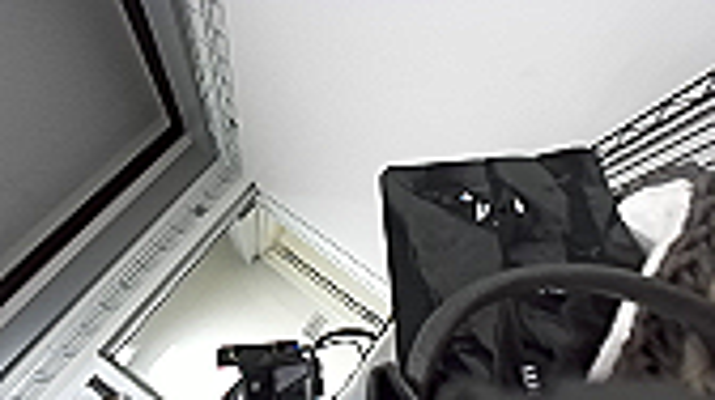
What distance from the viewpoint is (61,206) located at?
1491 mm

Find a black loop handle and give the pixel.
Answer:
(559, 282)

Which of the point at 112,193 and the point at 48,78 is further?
the point at 112,193

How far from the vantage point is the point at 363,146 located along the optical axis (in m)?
0.987

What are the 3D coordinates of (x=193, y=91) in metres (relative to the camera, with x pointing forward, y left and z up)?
(1.228, 0.509, 0.371)

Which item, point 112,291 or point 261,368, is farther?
point 112,291

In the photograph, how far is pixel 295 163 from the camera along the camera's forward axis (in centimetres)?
131.8

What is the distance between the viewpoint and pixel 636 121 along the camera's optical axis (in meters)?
0.500

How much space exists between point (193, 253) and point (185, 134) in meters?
0.553

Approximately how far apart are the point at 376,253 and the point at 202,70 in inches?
34.93

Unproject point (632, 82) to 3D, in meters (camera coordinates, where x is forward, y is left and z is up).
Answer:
(0.480, -0.370, 0.157)

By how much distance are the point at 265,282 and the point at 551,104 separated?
102.60 inches

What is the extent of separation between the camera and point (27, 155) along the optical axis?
4.106 ft

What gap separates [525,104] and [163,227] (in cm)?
143.2

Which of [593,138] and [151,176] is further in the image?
[151,176]

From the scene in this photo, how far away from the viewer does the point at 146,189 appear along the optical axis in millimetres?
1574

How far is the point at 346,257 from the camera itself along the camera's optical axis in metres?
1.693

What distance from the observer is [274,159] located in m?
1.391
